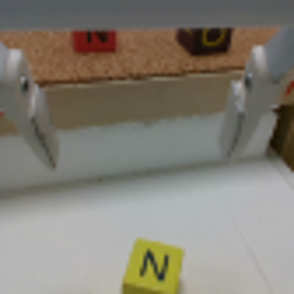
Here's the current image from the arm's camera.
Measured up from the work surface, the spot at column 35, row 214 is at 0 inches.
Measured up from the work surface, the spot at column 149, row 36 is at 4 inches.
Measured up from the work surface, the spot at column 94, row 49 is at 4 inches.
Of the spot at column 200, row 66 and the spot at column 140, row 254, the spot at column 140, row 254 is lower.
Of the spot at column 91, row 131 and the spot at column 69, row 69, the spot at column 69, row 69 is higher.
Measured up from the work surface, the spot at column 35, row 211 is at 0 inches.
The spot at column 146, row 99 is 3 inches above the work surface.
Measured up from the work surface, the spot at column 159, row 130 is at 2 inches.
